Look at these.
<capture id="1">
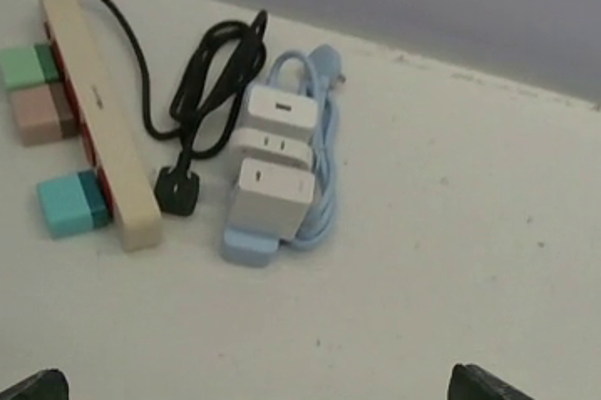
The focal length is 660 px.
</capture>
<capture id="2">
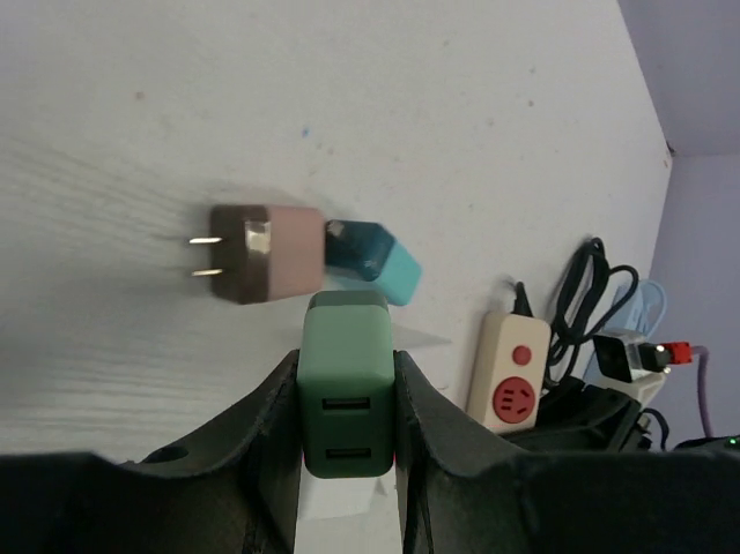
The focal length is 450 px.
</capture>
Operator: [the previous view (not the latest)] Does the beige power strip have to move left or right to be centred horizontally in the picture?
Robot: Right
